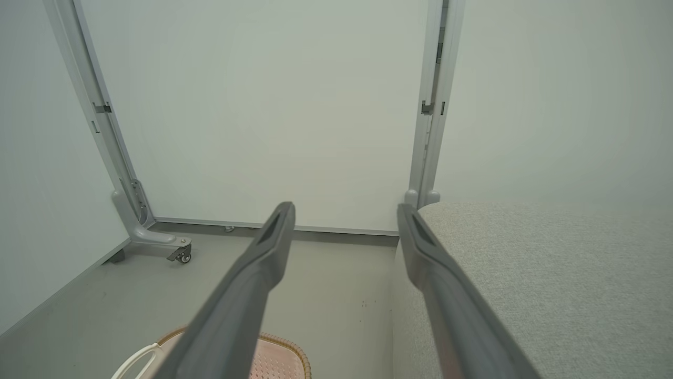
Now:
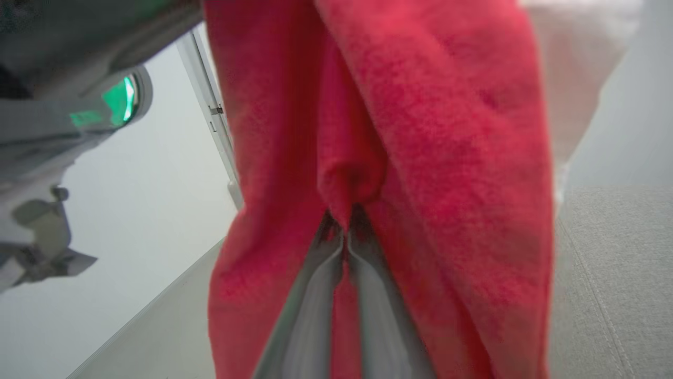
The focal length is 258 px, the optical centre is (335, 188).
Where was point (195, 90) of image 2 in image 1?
[76, 85]
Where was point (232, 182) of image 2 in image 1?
[117, 192]
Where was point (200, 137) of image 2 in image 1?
[79, 139]
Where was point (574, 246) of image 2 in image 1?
hidden
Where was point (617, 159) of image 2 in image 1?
[478, 180]
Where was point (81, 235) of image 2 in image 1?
out of view
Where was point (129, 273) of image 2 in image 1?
out of view
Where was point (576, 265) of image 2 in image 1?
hidden
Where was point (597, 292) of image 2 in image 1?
hidden
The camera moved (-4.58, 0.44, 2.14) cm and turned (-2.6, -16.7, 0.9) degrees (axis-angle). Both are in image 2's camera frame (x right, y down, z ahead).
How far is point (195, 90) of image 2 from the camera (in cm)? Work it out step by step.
In image 1: (76, 85)
Lens distortion: too large to triangulate
Depth ~ 78.9 cm
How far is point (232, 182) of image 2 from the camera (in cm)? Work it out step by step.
In image 1: (117, 192)
Lens distortion: small
Corrected for the turn = (117, 192) rotated by (2.6, 16.7, -0.9) degrees = (223, 183)
Parallax in x = 223 - 232 = -9 px, too small to triangulate
Depth ~ 89.2 cm
